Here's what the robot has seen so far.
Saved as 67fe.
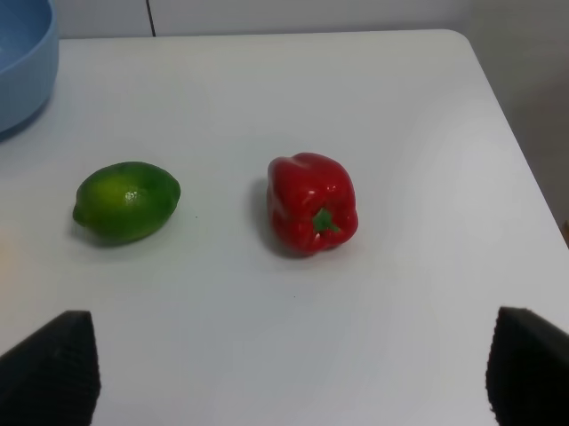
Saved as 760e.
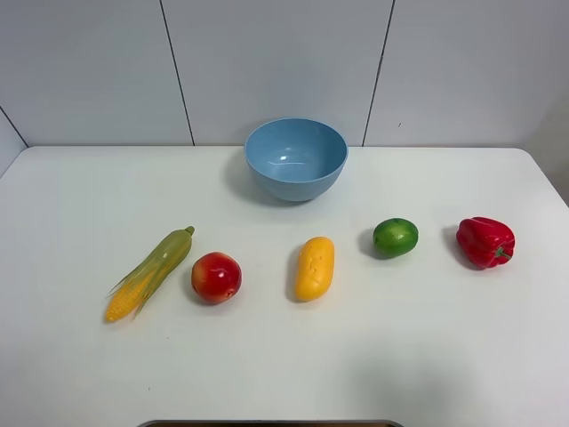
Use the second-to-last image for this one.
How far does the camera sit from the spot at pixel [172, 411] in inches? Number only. 14
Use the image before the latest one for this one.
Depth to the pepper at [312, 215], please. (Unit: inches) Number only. 17
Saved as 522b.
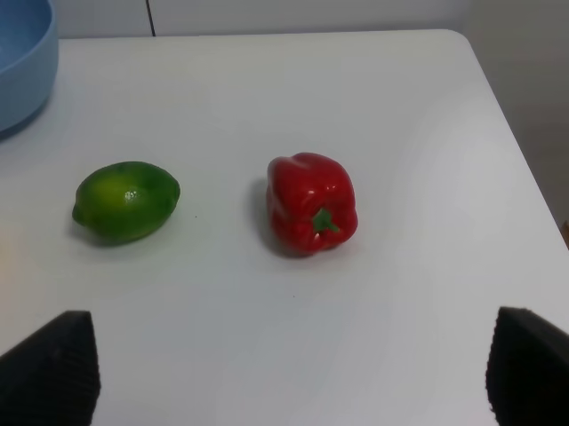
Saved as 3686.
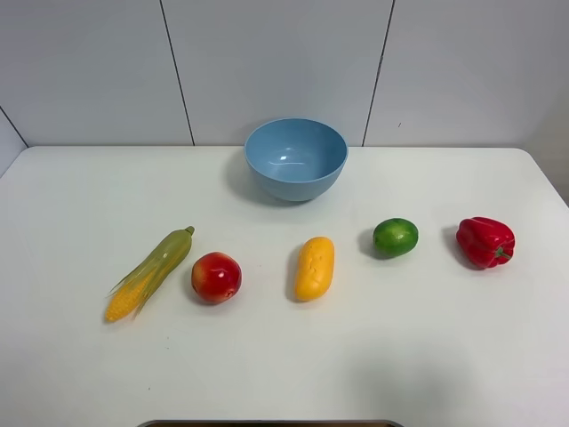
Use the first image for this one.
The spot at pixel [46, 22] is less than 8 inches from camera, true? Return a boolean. False
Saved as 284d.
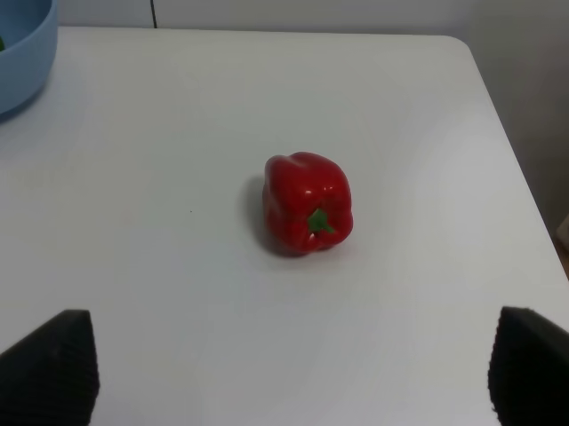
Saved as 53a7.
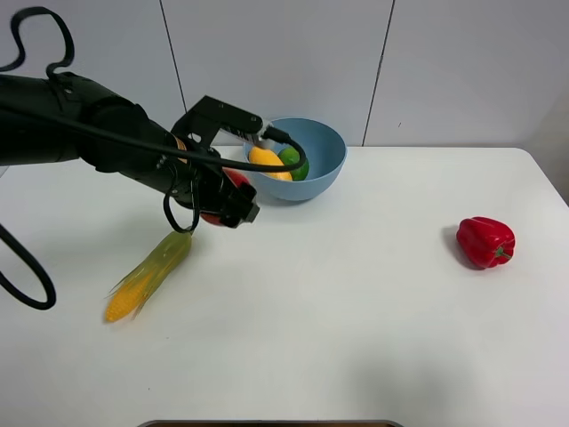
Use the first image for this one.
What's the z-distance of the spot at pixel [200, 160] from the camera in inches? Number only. 20
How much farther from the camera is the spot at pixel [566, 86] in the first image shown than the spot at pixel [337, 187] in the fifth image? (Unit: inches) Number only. 15
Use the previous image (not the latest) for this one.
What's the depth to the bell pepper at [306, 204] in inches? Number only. 16
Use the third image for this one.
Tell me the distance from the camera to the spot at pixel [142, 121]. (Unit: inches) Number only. 22
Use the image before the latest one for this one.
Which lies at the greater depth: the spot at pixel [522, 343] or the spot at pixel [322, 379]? spot at pixel [322, 379]
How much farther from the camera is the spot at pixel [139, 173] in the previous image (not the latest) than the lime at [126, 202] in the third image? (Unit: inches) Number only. 3
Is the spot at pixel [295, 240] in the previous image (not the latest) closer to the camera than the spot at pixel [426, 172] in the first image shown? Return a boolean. True
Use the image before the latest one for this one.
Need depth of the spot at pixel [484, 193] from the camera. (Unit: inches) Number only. 20
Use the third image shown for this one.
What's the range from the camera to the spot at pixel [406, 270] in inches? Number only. 17
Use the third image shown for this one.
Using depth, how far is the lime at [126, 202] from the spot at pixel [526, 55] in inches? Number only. 23
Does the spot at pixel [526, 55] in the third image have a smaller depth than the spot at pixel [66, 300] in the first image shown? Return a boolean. False
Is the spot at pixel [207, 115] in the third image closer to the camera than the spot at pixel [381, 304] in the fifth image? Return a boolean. False
